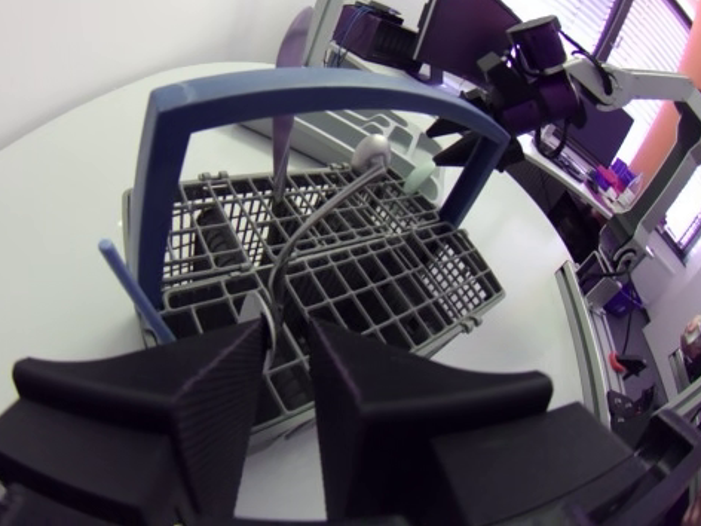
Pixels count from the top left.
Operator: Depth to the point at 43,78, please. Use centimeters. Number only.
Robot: 27.2
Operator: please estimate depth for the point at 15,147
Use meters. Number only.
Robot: 0.257
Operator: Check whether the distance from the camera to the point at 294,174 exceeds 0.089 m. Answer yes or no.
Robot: Yes
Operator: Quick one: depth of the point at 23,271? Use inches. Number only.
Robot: 7.5
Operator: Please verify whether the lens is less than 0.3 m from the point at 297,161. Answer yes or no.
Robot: No
